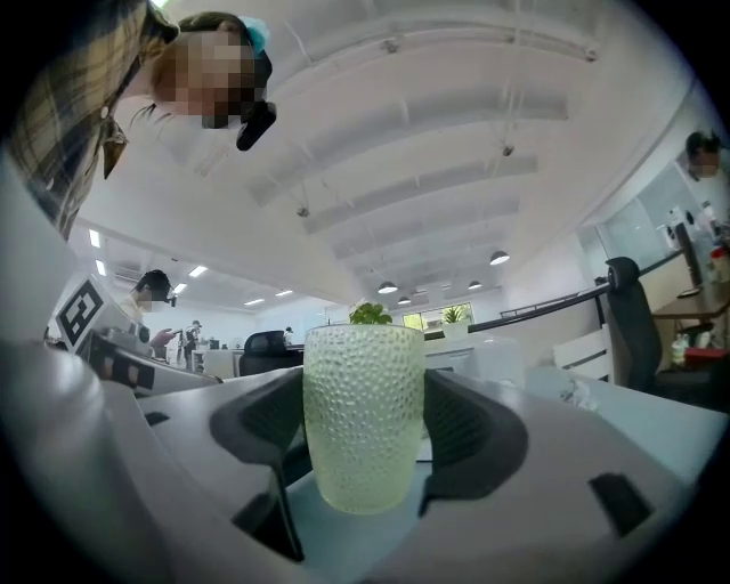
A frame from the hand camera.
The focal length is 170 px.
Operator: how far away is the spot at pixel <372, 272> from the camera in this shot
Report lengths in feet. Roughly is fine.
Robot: That's 18 ft.
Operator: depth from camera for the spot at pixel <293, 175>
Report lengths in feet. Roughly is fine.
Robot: Approximately 8 ft.
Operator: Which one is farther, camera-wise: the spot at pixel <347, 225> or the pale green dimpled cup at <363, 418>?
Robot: The spot at pixel <347, 225>, by depth.
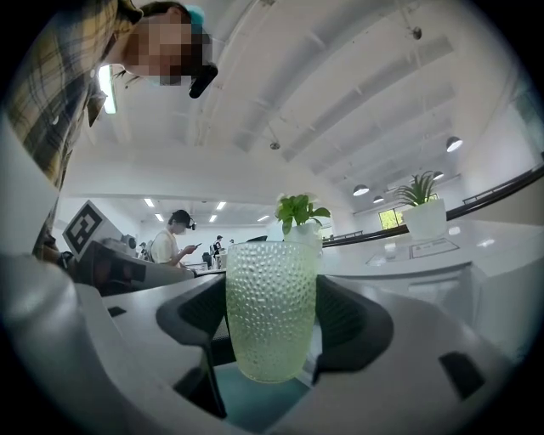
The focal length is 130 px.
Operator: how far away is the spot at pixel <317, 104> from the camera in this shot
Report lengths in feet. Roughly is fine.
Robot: That's 7 ft.
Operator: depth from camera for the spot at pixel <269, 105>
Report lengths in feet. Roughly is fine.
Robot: Approximately 7 ft.
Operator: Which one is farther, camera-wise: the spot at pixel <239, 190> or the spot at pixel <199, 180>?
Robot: The spot at pixel <239, 190>, by depth.
